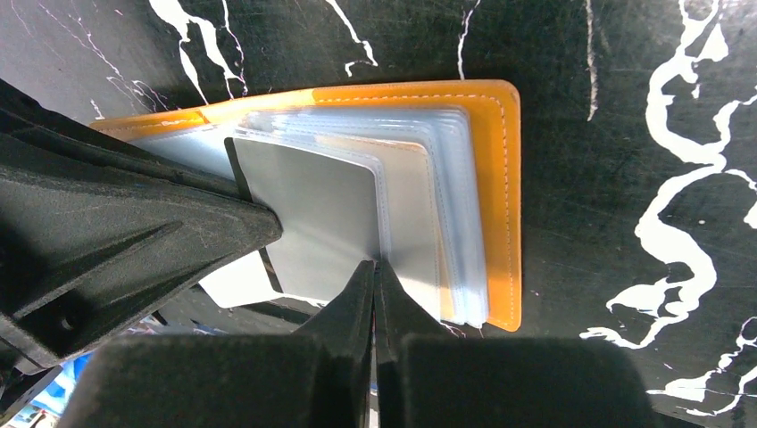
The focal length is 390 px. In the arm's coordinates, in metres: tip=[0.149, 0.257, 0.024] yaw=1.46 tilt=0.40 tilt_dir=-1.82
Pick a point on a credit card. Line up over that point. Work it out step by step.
Credit card: pixel (312, 223)
Where the gripper would land: (386, 243)
Offset right in the picture ~ -0.022 m
Offset up in the picture ~ 0.019 m
Picture right, in the arm's axes = (cos(yaw), sin(yaw)) = (cos(1.46), sin(1.46)) = (0.111, 0.994)
Picture up, in the arm's axes = (-sin(yaw), cos(yaw)) = (-0.994, 0.111)
Move = offset right * picture right + offset up * picture up = -0.022 * (0.111, 0.994) + 0.019 * (-0.994, 0.111) = (-0.021, -0.020) m
Goal = tip + move = (0.149, 0.257) + (-0.021, -0.020) = (0.128, 0.237) m
Length of the move = sqrt((-0.021)**2 + (-0.020)**2) = 0.029 m
Lined up before moving (within 0.02 m)? 0.029 >= 0.02, so no
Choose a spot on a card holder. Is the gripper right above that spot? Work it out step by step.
Card holder: pixel (503, 205)
Where the gripper would land: (386, 243)
Offset right in the picture ~ 0.039 m
Offset up in the picture ~ 0.043 m
Picture right, in the arm's axes = (cos(yaw), sin(yaw)) = (cos(1.46), sin(1.46)) = (0.111, 0.994)
Picture up, in the arm's axes = (-sin(yaw), cos(yaw)) = (-0.994, 0.111)
Move = offset right * picture right + offset up * picture up = 0.039 * (0.111, 0.994) + 0.043 * (-0.994, 0.111) = (-0.038, 0.044) m
Goal = tip + move = (0.149, 0.257) + (-0.038, 0.044) = (0.111, 0.301) m
Length of the move = sqrt((-0.038)**2 + 0.044**2) = 0.058 m
Lined up (within 0.02 m)? 0.058 >= 0.02, so no
